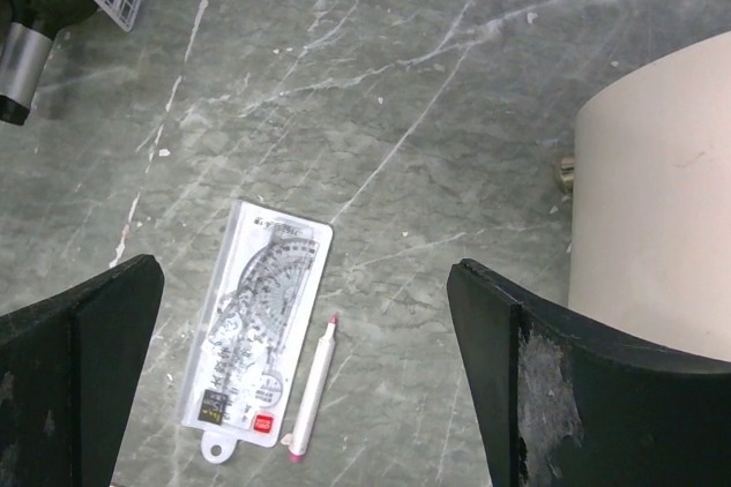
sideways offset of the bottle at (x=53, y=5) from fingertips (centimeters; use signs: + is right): -19.0
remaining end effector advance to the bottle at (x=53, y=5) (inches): 10.3
